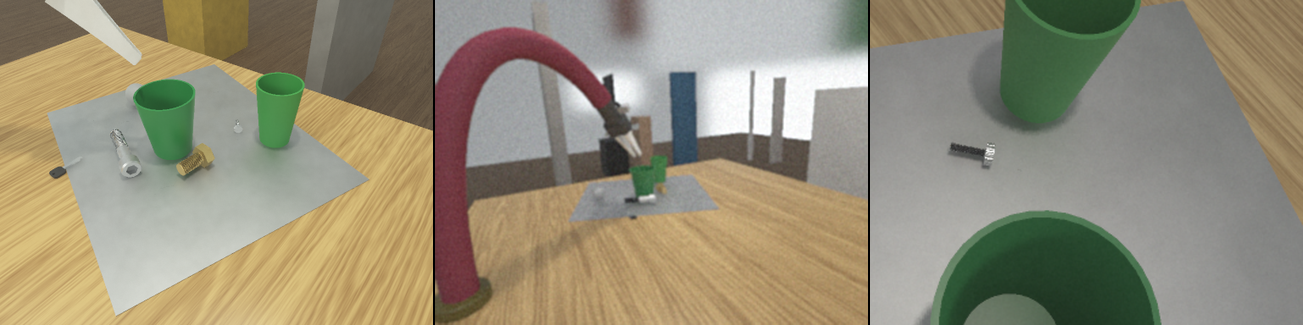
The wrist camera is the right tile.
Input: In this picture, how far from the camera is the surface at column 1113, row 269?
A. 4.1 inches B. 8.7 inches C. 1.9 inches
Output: B
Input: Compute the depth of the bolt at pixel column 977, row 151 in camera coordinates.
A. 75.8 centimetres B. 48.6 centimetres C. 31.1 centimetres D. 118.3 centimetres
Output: C
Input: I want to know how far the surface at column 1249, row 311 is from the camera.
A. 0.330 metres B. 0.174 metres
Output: A
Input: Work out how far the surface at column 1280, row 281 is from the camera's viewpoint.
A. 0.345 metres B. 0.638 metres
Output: A
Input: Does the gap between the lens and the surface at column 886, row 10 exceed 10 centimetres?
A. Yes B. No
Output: A
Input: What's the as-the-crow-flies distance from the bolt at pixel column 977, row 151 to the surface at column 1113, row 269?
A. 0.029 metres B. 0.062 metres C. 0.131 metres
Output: C
